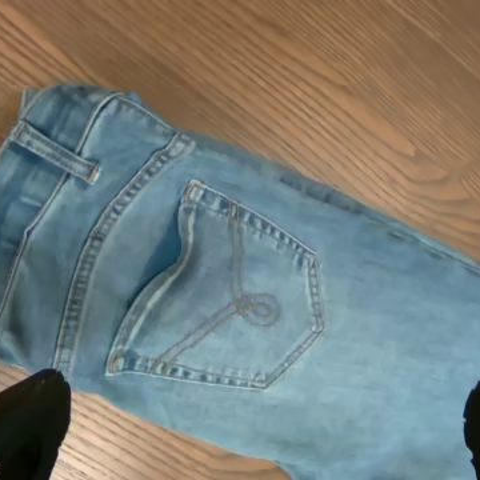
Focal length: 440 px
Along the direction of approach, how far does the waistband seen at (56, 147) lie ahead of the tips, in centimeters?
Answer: about 23.4 cm
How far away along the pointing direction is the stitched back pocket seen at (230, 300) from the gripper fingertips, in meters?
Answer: about 0.216 m
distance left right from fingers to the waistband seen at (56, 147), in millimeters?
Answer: left: 152 mm
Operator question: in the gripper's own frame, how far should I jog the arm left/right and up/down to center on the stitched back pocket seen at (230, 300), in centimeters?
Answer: left: 3.2 cm, down: 12.0 cm
